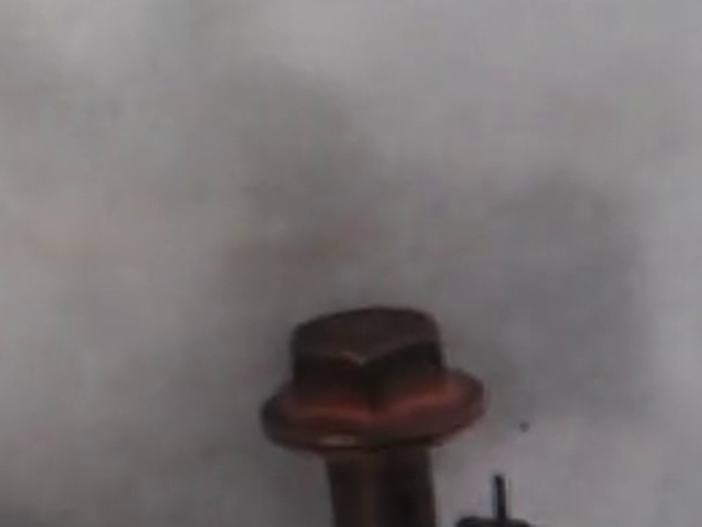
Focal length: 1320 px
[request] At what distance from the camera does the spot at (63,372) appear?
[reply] 12.3 cm
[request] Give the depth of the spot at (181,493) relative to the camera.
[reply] 12.8 cm
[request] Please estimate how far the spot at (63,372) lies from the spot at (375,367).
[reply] 2.9 cm
